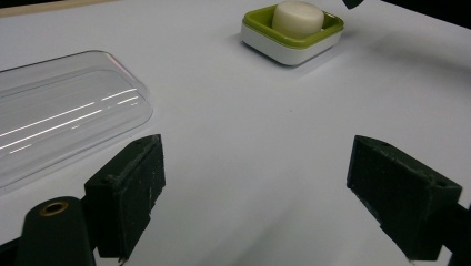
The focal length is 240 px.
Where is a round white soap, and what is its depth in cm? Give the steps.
Location: (298, 17)
Edges: (275, 14), (321, 25)
Apparent size = √((321 − 275)² + (25 − 14)²) = 47 px
Real size ≈ 6.1 cm
Depth = focal length × real size / apparent size = 240 × 6.1 / 47 = 31.1 cm
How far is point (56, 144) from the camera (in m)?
0.179
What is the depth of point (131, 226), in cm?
7.1
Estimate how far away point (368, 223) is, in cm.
17.0
